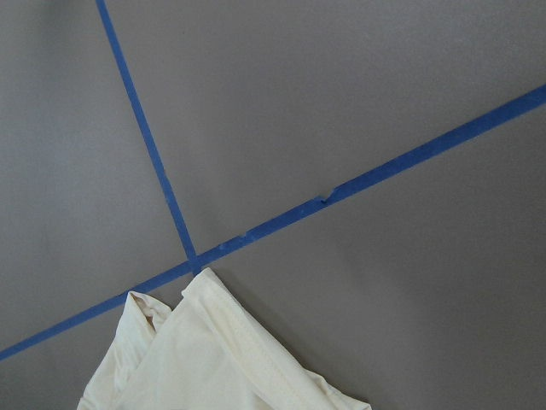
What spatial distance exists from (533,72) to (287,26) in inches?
6.52

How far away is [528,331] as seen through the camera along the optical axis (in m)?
0.226

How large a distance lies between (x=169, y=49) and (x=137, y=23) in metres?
0.050

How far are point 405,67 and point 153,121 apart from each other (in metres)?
0.219

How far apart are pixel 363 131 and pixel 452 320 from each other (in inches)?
5.25

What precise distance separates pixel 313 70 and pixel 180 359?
25.3 centimetres

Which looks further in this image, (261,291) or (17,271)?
(17,271)

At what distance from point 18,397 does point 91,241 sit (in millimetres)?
221

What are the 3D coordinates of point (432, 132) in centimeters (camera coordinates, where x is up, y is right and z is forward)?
(4.5, 10.0, 24.8)

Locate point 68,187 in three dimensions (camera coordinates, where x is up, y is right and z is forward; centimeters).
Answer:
(1.7, -21.3, 40.8)

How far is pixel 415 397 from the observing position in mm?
254

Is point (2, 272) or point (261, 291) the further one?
point (2, 272)

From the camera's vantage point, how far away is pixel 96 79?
0.391m

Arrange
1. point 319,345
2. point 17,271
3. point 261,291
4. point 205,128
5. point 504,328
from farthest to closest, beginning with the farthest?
1. point 17,271
2. point 205,128
3. point 261,291
4. point 319,345
5. point 504,328

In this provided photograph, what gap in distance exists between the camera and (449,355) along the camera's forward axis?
9.65 inches

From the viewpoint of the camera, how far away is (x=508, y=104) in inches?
9.10

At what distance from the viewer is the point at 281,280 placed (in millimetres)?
298

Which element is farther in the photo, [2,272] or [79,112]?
[2,272]

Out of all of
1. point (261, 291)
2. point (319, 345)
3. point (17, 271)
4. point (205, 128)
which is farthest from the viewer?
point (17, 271)

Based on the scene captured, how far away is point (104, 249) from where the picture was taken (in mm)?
382

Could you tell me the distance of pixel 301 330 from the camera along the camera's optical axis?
0.956ft

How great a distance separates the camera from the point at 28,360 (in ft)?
1.434

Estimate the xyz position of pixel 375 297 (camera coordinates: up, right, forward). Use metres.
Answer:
(-0.063, 0.069, 0.266)
